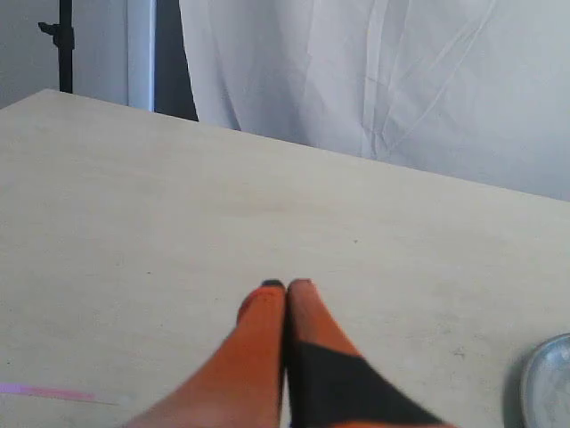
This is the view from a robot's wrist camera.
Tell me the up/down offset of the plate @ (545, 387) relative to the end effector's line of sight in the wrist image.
18.5 cm down
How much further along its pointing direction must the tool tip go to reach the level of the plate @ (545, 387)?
~16.4 cm
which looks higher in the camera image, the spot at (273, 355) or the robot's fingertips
the robot's fingertips
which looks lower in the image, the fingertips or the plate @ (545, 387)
the plate @ (545, 387)
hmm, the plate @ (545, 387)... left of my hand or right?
right
